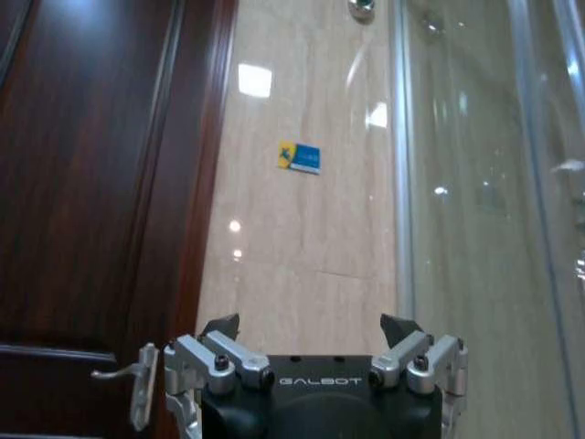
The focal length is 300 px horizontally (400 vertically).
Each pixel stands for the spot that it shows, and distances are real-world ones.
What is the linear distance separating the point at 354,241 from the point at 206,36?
2.251 feet

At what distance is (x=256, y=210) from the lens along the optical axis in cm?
75.7

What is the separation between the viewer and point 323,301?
736 millimetres

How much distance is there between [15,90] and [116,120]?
10.11 inches

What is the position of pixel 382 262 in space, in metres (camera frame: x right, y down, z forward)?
(0.239, 0.080, 0.792)

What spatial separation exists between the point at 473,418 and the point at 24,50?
1.294 metres

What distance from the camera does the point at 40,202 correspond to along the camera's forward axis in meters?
0.756

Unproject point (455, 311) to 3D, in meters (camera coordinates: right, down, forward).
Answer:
(0.333, 0.136, 0.601)

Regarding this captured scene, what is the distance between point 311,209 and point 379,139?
0.925 feet

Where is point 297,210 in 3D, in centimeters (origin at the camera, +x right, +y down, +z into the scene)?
(1.1, -2.4, 77.8)

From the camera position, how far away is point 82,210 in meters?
0.771

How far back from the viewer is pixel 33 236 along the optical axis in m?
0.734

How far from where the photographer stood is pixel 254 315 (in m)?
0.697

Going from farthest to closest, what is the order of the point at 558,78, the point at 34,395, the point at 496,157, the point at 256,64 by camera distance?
the point at 256,64, the point at 34,395, the point at 496,157, the point at 558,78

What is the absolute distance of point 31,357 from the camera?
0.677 meters

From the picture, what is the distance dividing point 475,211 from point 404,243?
0.733 feet

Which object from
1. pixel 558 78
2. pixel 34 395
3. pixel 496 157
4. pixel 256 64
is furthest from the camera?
pixel 256 64

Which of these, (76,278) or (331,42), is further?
(331,42)

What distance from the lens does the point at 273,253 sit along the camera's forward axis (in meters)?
0.740

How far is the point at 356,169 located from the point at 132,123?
2.138 ft

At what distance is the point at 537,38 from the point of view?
0.493 metres

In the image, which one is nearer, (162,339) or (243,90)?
(162,339)
